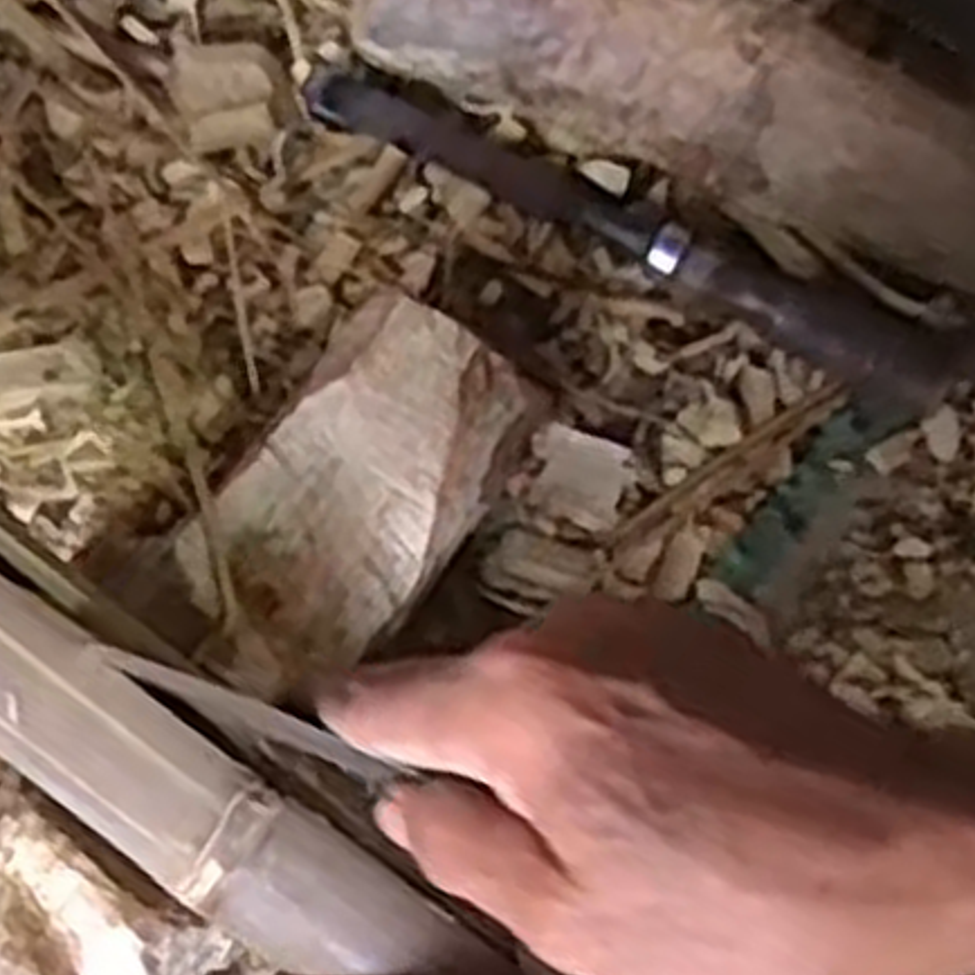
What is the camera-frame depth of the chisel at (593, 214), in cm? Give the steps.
Edge pixels: (305, 100), (970, 379)
Actual span parallel to the image plane: about 25.2 cm
Span in the image = sqrt((970 - 305)^2 + (379 - 100)^2) = 721 px
Focal length: about 1690 px
Distance = focal length * actual span / span in the image = 1690 * 25.2 / 721 = 59.1 cm
